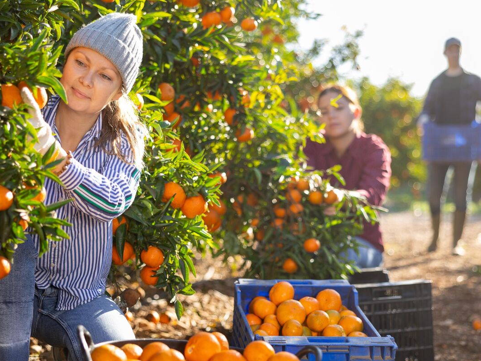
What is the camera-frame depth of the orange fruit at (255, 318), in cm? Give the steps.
Edge pixels: (246, 319), (262, 319)
Actual size across the line of sight ≈ 6.4 cm
Size in pixels = 262 - 246 = 16 px
Focal length ≈ 570 px
Distance from the camera = focal length · actual size / size in pixels = 570 · 6.4 / 16 = 228.0 cm
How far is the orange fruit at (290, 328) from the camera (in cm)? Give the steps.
Edge pixels: (281, 329), (303, 329)
Actual size across the line of sight ≈ 8.6 cm
Size in pixels = 303 - 281 = 22 px
Distance from the camera = focal length · actual size / size in pixels = 570 · 8.6 / 22 = 222.8 cm
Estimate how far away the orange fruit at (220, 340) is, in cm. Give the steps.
Edge pixels: (216, 331), (227, 350)
Actual size across the line of sight ≈ 6.3 cm
Size in pixels = √((227 - 216)² + (350 - 331)²) = 22 px
Distance from the camera = focal length · actual size / size in pixels = 570 · 6.3 / 22 = 163.2 cm
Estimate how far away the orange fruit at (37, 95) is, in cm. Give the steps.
Edge pixels: (20, 82), (46, 104)
Actual size across the line of sight ≈ 10.2 cm
Size in pixels = √((46 - 20)² + (104 - 82)²) = 34 px
Distance from the camera = focal length · actual size / size in pixels = 570 · 10.2 / 34 = 171.0 cm
